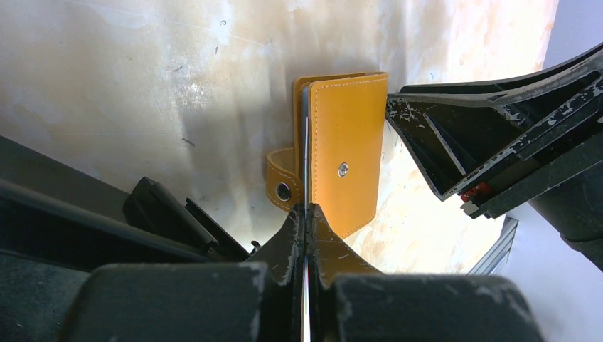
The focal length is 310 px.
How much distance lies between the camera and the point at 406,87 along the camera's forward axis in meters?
0.228

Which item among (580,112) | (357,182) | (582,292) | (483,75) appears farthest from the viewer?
(582,292)

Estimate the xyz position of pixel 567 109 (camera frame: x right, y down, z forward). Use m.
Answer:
(0.110, -0.026, 0.128)

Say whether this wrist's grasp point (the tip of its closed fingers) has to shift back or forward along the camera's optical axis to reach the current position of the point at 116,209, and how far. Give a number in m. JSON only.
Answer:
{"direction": "back", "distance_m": 0.044}

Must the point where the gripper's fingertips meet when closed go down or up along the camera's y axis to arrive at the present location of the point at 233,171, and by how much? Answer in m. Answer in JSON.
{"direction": "up", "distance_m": 0.019}

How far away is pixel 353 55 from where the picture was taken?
0.638ft

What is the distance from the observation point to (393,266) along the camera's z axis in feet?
1.060

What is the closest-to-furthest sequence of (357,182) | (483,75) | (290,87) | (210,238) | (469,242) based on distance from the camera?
(210,238) → (290,87) → (357,182) → (483,75) → (469,242)

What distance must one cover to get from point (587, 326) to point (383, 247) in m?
0.627

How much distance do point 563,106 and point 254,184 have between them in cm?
15.0

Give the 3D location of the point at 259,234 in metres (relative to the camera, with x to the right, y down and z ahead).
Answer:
(-0.029, 0.039, 0.189)

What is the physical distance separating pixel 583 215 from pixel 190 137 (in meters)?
0.192

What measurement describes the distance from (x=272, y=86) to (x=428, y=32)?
151 millimetres

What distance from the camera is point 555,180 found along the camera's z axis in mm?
142

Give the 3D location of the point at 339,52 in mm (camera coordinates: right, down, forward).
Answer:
(20, -72, 186)

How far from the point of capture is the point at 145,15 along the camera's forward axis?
11.7cm

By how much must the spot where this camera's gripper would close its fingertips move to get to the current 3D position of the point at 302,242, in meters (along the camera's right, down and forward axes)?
(-0.001, 0.004, -0.049)

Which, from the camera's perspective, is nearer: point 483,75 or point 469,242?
point 483,75

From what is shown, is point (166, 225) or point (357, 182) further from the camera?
point (357, 182)

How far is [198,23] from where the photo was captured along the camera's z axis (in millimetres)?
130

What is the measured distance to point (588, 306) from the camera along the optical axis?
597 mm

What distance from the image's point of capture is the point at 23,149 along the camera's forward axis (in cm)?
10.2

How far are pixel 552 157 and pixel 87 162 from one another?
0.685 ft

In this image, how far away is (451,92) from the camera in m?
0.203

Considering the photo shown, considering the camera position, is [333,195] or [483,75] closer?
[333,195]

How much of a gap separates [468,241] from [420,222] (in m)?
0.186

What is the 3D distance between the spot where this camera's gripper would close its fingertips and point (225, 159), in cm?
5.0
